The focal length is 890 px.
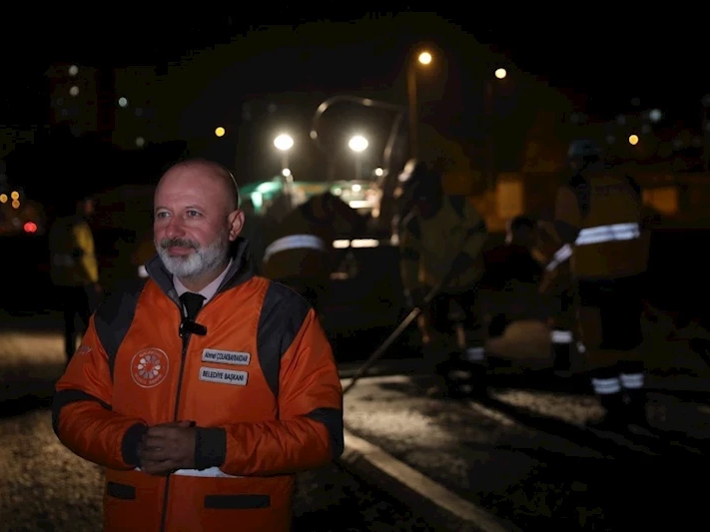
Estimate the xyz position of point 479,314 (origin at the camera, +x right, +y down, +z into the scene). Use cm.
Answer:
(118, 46, 847)

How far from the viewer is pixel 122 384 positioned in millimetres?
2576

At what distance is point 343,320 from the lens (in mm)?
14304

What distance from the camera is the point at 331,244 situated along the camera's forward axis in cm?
774

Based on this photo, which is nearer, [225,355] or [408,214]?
[225,355]

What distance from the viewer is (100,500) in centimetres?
540

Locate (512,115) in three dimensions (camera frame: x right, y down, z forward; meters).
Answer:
(6.37, -6.09, 36.07)

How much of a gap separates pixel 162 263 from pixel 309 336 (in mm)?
504

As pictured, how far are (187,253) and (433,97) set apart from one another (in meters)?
24.2

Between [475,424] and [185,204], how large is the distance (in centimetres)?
502

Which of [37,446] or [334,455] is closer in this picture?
[334,455]

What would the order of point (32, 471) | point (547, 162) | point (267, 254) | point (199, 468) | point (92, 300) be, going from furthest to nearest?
point (547, 162)
point (92, 300)
point (267, 254)
point (32, 471)
point (199, 468)

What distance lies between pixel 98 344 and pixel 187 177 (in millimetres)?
567

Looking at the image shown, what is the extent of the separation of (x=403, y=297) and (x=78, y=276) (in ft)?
19.7

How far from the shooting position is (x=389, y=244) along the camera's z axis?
15.0m

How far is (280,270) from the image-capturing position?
288 inches

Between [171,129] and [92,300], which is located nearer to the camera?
[92,300]

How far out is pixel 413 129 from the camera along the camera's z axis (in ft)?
78.9

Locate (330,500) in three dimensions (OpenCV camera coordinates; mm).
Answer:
(-150, 1411, 5362)

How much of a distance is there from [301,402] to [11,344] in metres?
12.2

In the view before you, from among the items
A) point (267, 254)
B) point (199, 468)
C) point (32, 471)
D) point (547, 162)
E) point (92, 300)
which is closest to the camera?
point (199, 468)

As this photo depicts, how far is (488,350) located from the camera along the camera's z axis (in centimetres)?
1142

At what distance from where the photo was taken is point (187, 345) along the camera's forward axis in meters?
2.52
